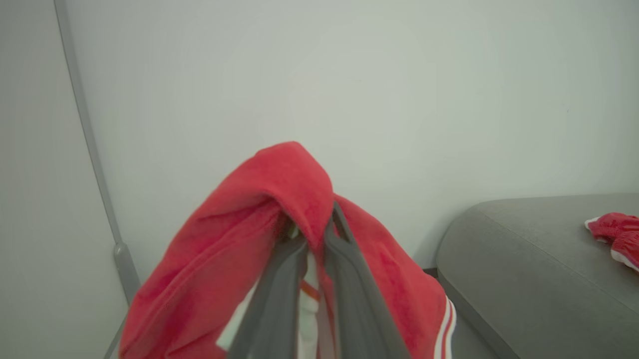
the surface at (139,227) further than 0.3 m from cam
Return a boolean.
true
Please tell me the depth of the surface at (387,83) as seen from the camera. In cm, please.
53.4 cm
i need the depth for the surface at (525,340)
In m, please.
0.465 m
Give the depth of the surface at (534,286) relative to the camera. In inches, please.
18.2 in
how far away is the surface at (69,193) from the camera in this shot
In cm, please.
38.5 cm
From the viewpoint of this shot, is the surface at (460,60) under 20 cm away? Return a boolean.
false
